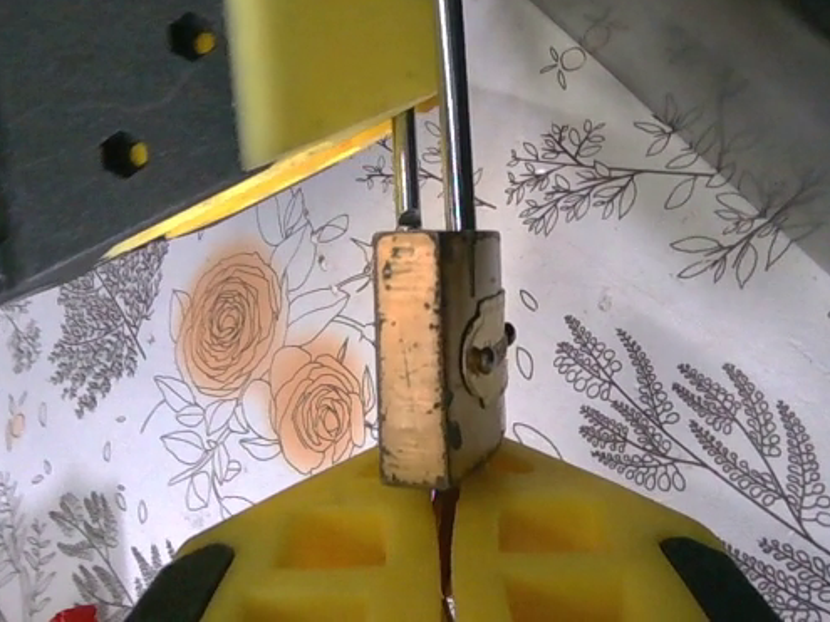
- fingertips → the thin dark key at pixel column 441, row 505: 22 millimetres
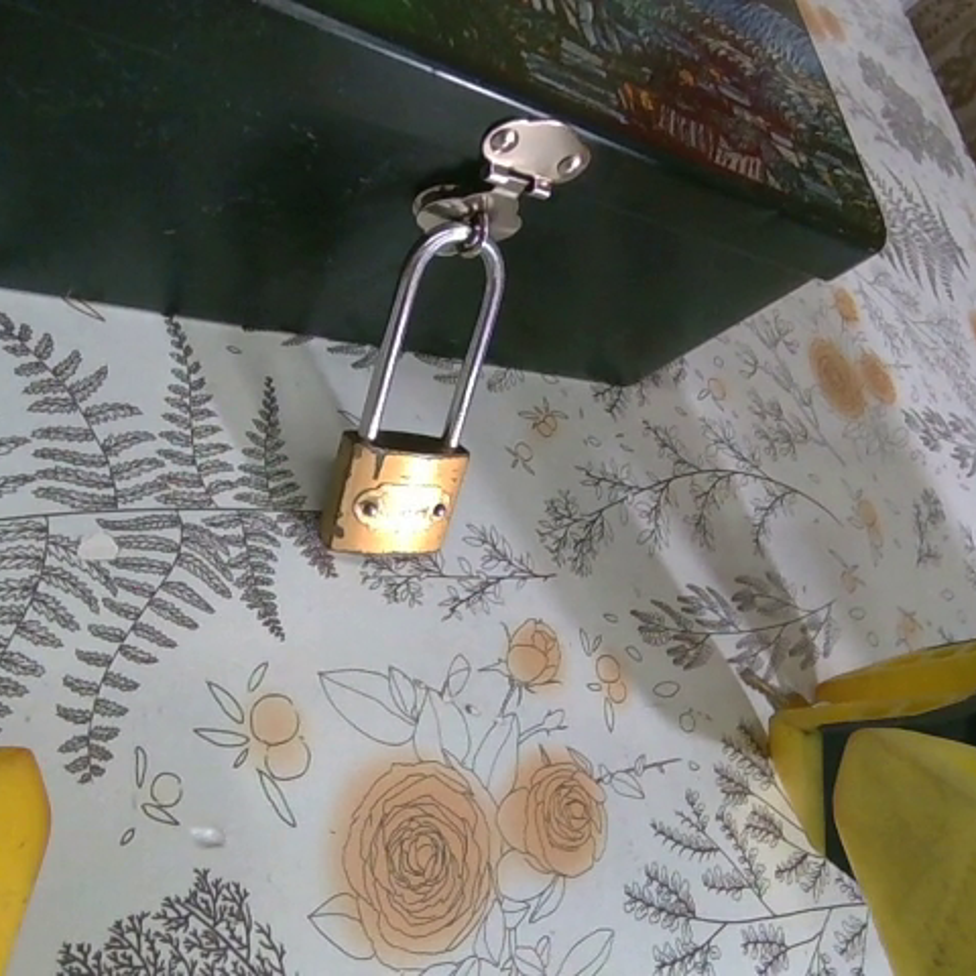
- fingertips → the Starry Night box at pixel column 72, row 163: 113 millimetres
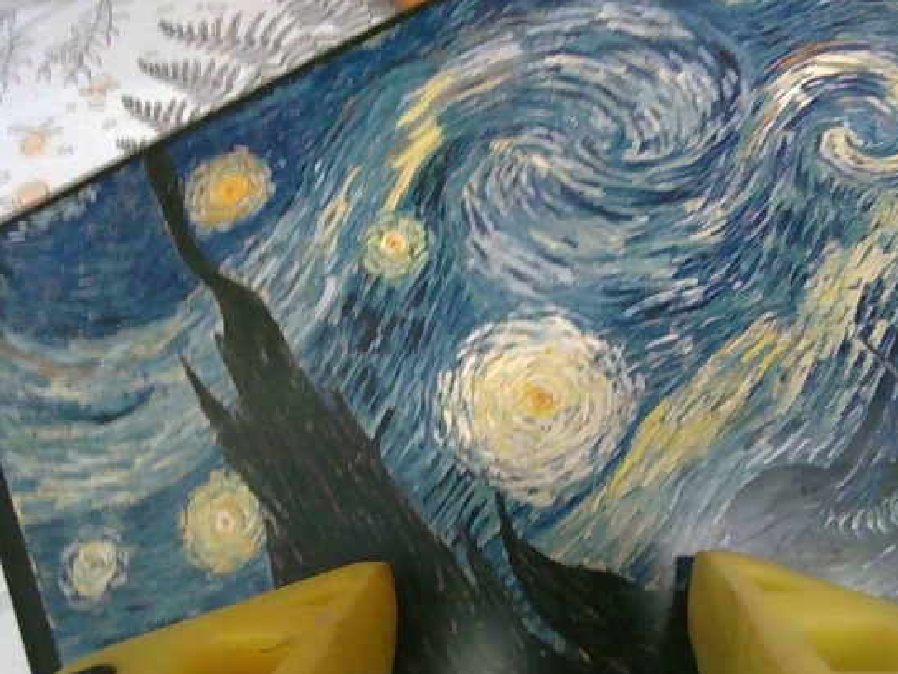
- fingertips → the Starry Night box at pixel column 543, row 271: 59 millimetres
